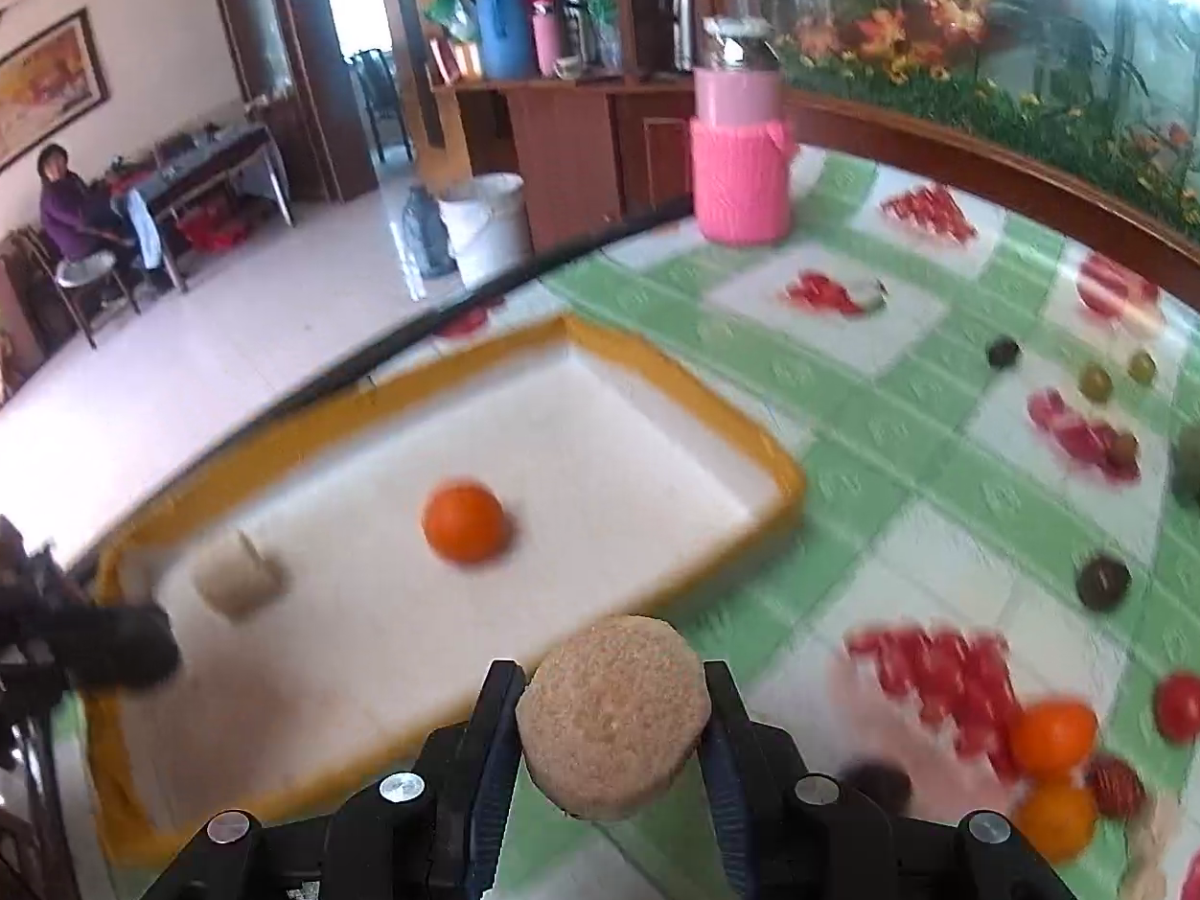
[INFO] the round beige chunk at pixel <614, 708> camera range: 10.1 centimetres
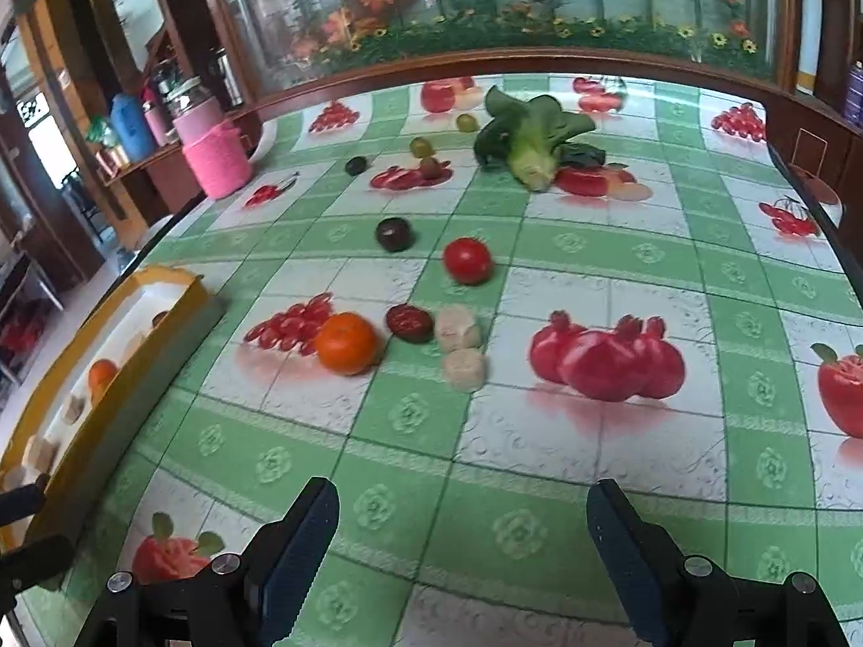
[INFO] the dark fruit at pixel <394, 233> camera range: 27.8 centimetres
